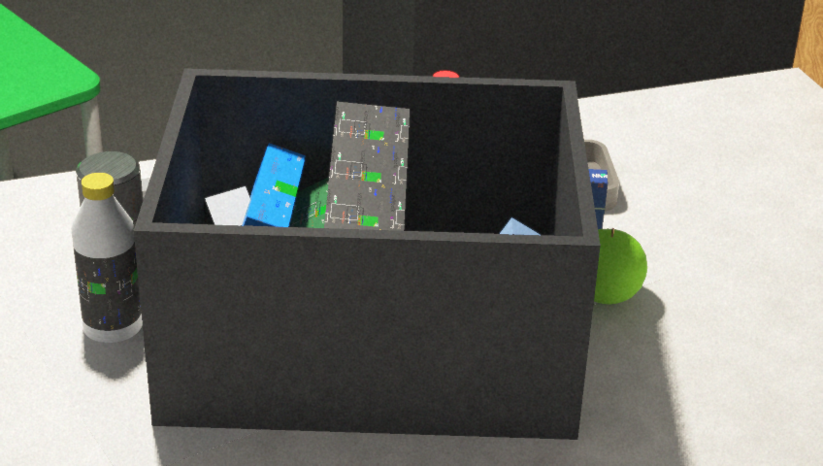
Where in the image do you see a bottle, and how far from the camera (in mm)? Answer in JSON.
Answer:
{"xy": [106, 263], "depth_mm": 1456}

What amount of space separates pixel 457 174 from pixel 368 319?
0.30 m

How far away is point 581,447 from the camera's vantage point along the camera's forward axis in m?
1.40

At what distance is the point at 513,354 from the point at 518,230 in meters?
0.15

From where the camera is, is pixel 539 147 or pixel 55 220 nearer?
pixel 539 147

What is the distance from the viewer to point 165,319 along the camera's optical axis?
1.34 metres

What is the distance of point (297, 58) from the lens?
3.55m

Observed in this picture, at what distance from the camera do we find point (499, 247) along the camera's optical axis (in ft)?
4.22

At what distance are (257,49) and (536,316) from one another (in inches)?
93.32

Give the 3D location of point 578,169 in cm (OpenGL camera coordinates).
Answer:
(15.5, 5.9, -138.8)

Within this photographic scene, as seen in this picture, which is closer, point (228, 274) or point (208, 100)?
point (228, 274)

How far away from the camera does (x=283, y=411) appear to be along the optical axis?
4.571 feet

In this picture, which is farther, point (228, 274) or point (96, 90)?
point (96, 90)

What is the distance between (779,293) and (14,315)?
808mm

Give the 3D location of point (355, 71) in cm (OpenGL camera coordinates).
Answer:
(-11.4, 33.1, -307.4)

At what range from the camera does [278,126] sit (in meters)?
1.55

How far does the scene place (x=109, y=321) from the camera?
149.5cm

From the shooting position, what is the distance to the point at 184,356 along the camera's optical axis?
1.36m
